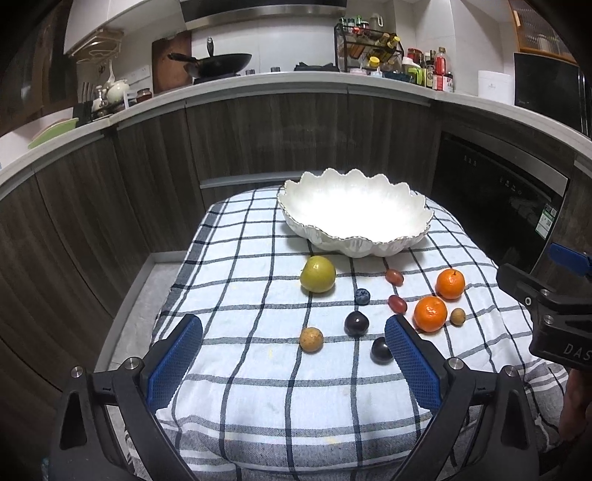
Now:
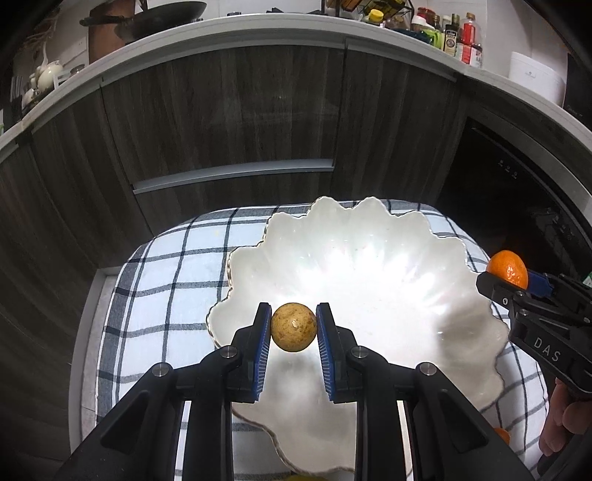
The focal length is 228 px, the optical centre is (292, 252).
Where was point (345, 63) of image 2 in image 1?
[348, 103]
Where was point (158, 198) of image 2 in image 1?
[219, 194]
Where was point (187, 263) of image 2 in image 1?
[256, 203]
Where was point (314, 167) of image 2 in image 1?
hidden
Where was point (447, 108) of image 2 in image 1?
[427, 129]
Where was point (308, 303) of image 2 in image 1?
[321, 215]
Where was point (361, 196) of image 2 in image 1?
hidden
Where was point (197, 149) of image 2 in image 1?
[252, 160]
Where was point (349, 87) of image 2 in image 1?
[352, 120]
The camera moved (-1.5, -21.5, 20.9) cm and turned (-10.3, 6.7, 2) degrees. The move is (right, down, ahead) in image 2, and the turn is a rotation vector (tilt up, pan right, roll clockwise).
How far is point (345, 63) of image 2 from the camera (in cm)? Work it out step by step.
In image 1: (348, 103)
Lens distortion: too large to triangulate
Estimated depth ≈ 37.6 cm
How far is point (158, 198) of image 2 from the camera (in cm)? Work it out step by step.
In image 1: (219, 194)
Lens distortion: too large to triangulate
Estimated depth ≈ 56.7 cm
